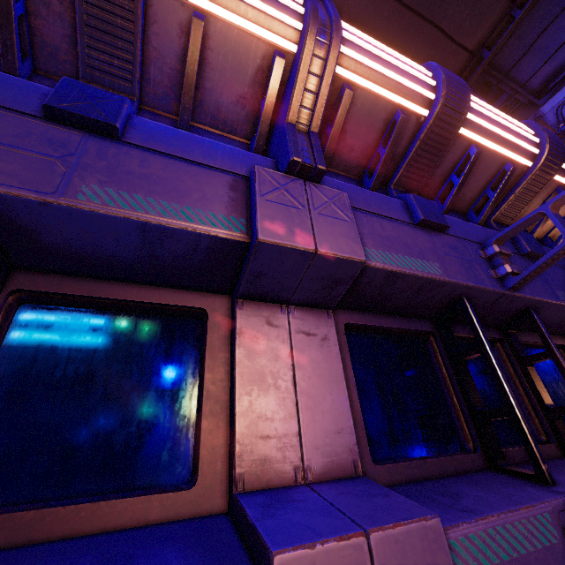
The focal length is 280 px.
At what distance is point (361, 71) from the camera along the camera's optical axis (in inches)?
104

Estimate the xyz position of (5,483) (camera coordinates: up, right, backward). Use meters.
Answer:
(-1.02, -1.41, -1.44)

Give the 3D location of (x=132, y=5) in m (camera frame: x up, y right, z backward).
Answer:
(1.97, -1.07, -2.01)

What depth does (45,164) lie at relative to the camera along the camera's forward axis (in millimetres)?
1646

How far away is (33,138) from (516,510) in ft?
12.1

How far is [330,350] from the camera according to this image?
7.43 ft

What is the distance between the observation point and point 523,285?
302 cm

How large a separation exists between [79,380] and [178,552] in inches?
44.8

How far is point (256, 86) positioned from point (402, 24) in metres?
4.93

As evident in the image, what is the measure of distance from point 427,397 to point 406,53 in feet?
21.7

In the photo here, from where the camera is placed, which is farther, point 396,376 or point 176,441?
point 396,376

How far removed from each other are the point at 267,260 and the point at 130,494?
1545 mm

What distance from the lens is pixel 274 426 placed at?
1801mm

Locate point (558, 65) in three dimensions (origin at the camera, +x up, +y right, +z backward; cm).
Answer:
(687, 874, -895)

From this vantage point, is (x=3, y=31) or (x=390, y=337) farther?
(x=390, y=337)

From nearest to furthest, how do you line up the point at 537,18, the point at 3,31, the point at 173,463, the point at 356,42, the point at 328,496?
1. the point at 328,496
2. the point at 173,463
3. the point at 3,31
4. the point at 356,42
5. the point at 537,18

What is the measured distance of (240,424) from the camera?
5.68ft

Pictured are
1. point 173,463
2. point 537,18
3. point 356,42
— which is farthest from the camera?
point 537,18

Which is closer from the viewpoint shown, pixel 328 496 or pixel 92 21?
pixel 328 496

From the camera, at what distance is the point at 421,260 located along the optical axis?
268 cm

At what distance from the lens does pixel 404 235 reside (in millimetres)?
2801

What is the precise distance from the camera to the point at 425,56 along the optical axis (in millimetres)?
5832

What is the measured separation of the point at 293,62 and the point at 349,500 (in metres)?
3.23
